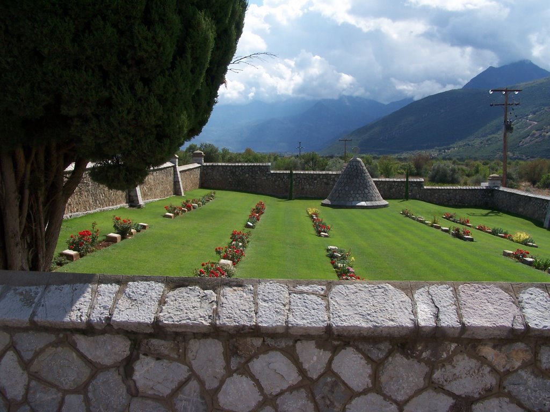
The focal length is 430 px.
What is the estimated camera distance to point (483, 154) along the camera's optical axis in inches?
3012

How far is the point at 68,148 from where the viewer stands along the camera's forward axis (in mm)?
4152

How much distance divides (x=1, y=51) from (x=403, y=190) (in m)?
28.2

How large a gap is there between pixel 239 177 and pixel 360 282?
27681 millimetres

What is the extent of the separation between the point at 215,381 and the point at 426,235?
14280 millimetres

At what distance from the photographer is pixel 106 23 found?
10.7ft

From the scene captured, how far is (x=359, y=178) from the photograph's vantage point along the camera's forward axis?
24.9m

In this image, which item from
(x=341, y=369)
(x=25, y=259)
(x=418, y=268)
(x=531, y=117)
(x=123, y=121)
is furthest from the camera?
(x=531, y=117)

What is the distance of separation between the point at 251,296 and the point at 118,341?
0.87 m

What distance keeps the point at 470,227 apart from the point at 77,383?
1888 centimetres

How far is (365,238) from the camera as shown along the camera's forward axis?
14.4 metres

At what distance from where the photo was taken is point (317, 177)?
29.8 meters

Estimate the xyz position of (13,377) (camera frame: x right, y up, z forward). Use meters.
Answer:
(-1.66, -1.08, 2.71)

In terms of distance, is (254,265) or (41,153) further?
(254,265)

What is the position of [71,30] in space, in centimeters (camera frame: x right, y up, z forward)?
(-152, 131, 321)

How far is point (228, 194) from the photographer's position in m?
26.4

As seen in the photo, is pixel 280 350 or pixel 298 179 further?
pixel 298 179

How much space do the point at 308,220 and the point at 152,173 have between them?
6.99m

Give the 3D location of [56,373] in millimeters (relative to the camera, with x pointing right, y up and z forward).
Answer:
(-1375, -1054, 2693)

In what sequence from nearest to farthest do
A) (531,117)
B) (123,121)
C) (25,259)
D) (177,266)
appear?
(123,121), (25,259), (177,266), (531,117)

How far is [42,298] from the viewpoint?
2.75m

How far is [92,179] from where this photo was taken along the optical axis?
4320 millimetres

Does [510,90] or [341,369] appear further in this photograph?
[510,90]
